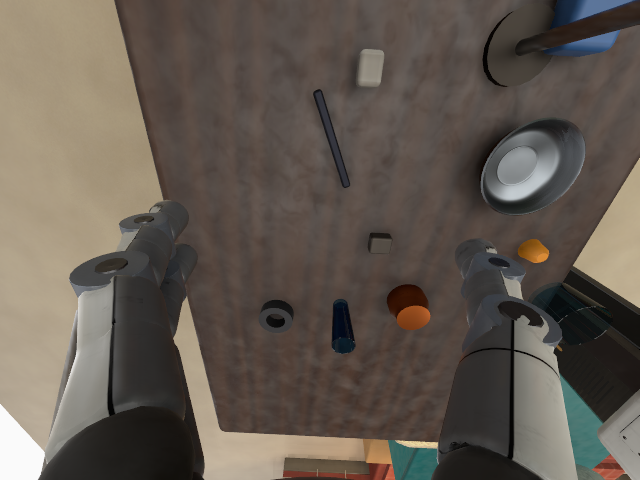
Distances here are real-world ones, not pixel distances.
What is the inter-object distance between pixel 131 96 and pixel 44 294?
4.520 feet

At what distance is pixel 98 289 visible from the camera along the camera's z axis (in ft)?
0.203

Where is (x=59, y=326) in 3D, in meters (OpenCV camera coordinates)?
(-1.707, 0.567, 1.654)

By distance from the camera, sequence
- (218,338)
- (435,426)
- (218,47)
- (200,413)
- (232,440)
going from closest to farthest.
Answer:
(218,47)
(218,338)
(435,426)
(200,413)
(232,440)

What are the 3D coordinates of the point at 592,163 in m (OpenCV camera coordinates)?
(0.380, -0.107, 0.352)

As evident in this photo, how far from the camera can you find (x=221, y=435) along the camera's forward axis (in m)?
2.255

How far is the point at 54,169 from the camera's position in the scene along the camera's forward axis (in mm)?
1174

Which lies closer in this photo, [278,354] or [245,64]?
[245,64]

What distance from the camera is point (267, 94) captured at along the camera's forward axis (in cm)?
32.1

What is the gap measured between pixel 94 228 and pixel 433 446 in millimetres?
1785

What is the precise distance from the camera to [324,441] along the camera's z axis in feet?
7.445

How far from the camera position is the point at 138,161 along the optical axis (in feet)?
3.772

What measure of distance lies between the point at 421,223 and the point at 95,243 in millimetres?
1669

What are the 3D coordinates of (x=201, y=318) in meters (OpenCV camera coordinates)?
(-0.236, 0.157, 0.503)

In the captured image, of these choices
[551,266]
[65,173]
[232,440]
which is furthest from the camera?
[232,440]

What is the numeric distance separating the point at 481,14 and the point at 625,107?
22.7cm

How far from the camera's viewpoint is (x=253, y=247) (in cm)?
42.5

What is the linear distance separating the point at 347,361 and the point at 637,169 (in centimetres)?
158.0

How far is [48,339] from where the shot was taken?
1714 mm

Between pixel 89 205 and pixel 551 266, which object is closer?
pixel 551 266

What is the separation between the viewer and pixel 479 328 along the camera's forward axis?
0.077 m

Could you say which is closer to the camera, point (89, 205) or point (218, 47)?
point (218, 47)

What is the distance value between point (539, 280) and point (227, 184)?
0.552m
